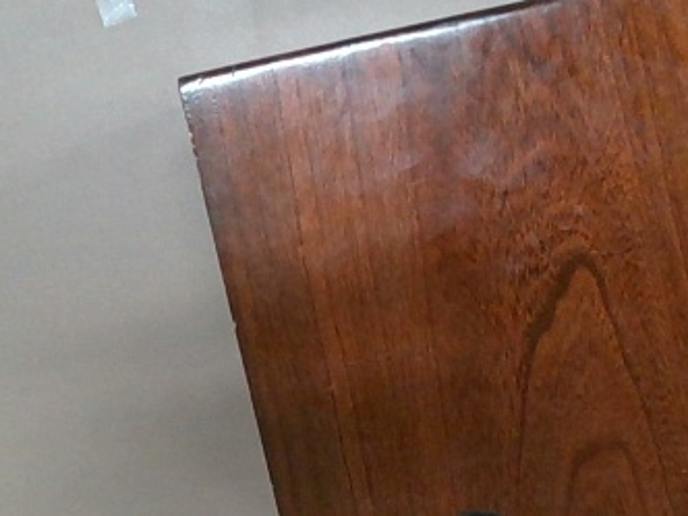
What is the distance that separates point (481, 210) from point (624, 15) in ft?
0.34

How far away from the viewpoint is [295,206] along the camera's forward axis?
0.35 metres

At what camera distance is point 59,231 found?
556mm

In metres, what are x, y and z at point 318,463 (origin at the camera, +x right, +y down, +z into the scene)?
(-0.013, 0.095, 0.377)

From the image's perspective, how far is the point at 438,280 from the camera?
365 mm

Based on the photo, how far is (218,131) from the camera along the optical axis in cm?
34.6

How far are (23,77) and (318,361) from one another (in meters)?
0.32

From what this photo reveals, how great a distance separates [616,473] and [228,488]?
1.004ft

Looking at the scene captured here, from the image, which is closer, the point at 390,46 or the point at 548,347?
the point at 390,46

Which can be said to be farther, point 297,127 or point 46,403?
point 46,403

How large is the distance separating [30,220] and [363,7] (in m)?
0.28

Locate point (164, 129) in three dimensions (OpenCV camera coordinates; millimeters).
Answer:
(-125, -89, 548)

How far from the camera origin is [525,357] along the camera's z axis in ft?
1.23

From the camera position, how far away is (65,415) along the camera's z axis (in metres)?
0.58

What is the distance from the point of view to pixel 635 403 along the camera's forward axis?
15.03 inches

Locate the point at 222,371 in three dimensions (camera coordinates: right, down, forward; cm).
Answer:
(-8.8, 8.3, 58.2)

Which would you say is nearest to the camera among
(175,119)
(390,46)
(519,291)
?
(390,46)

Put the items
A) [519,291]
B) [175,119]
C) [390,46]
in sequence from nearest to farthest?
[390,46] < [519,291] < [175,119]

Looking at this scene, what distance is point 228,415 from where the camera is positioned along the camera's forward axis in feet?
1.93

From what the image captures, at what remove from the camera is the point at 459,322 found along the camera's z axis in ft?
1.21

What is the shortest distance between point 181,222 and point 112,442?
0.17m

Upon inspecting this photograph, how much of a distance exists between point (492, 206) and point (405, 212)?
0.126 ft

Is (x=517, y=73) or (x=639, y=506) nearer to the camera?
(x=517, y=73)
